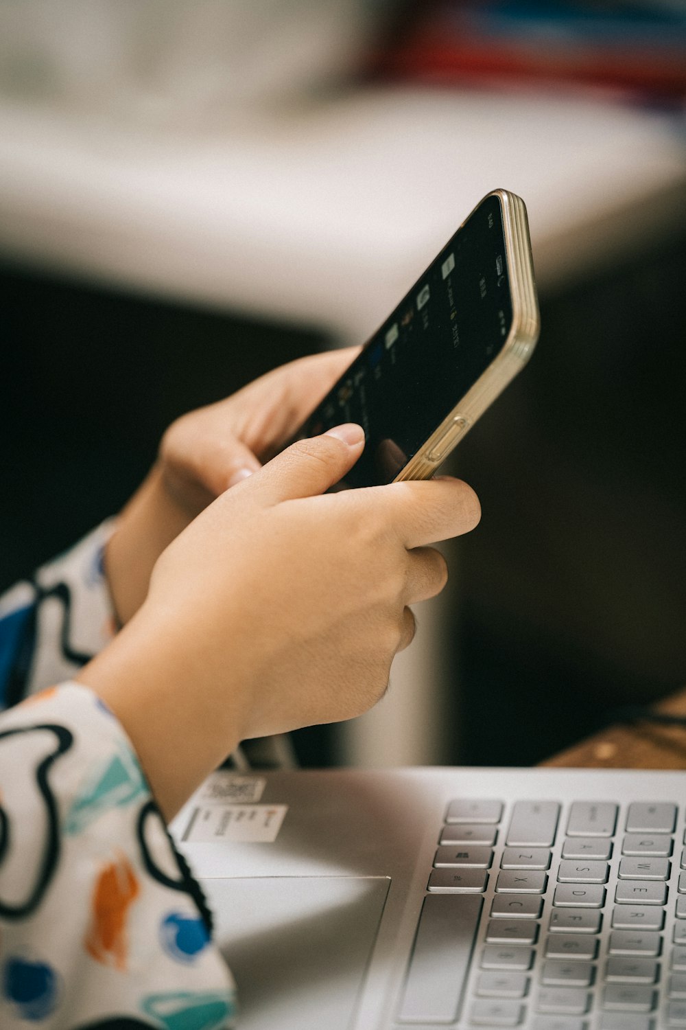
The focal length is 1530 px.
**Need depth of the smartphone at pixel 440,350 from the camera. Measure in cm.**
52.9 cm

**What distance separates the spot at pixel 652,854 from the camera, in cm?**
53.7 cm

**What distance is the gold phone case at pixel 507,352 from the camera at, in cm?**
48.6 cm

**From where this photo was taken, how far away is the spot at pixel 17,882, in cm?**
45.7 cm

**Depth of the keyboard key at pixel 440,958 from the viewer, in cm?**
49.9 cm

**Give the 3D distance separating the spot at pixel 652,854 and the smartphone at pixel 440,350. Measure in cm.**
19.1 cm

